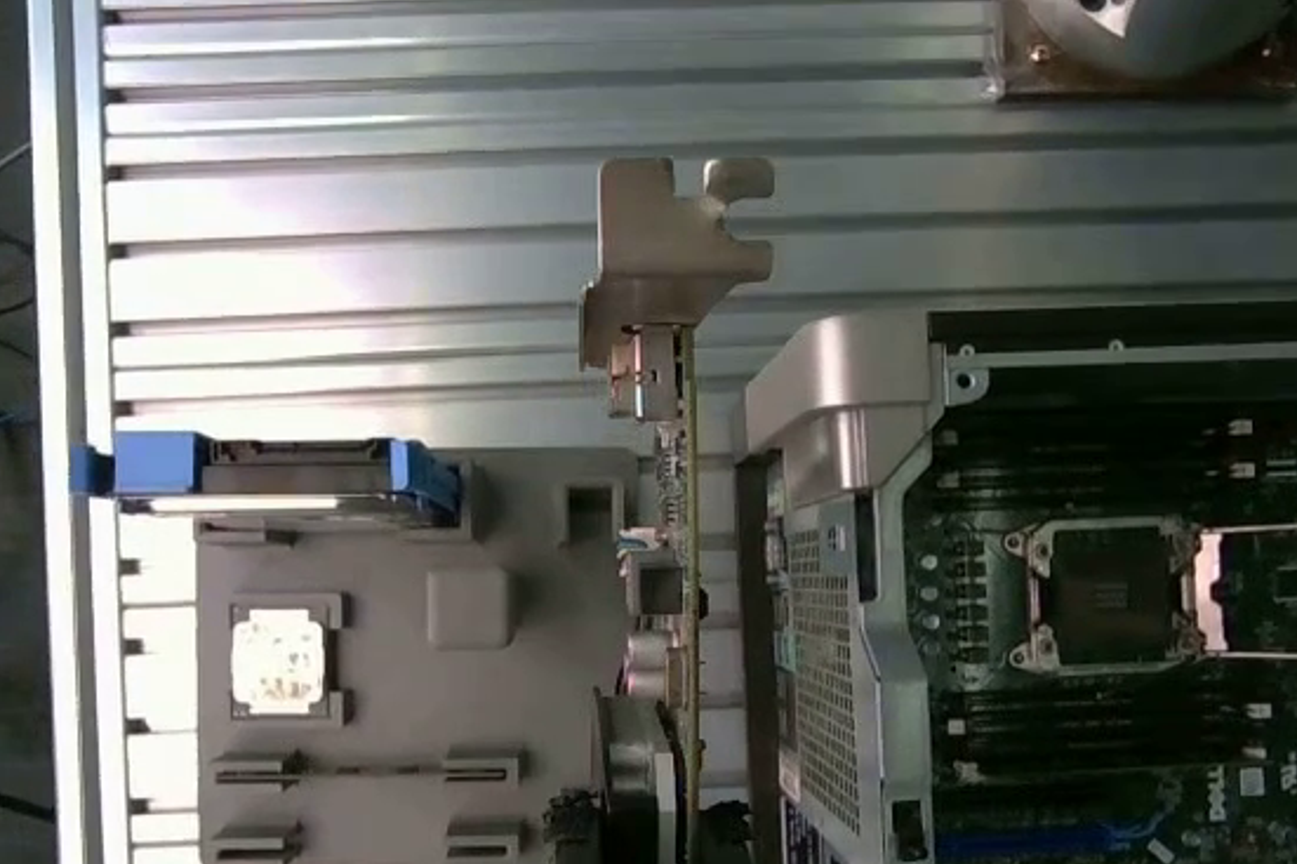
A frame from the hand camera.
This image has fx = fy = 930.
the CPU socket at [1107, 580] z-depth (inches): 17.6
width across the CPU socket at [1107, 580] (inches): 3.2
